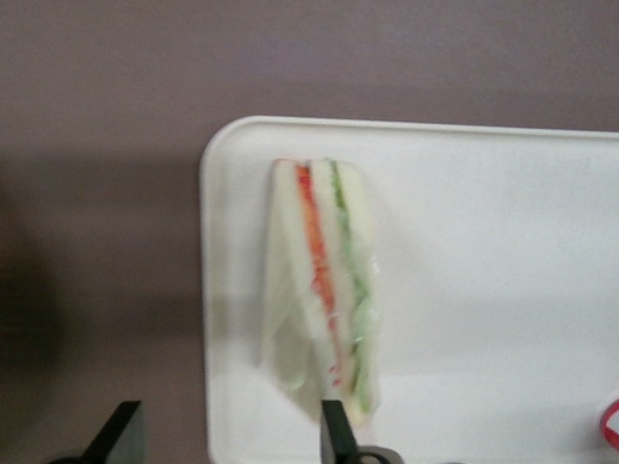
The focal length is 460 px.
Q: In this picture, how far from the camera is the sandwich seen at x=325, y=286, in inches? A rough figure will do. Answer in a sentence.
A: Looking through the camera, the sandwich seen at x=325, y=286 is about 10 inches away.
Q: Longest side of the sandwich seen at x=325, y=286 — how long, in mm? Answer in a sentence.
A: The maximum extent of the sandwich seen at x=325, y=286 is roughly 147 millimetres.
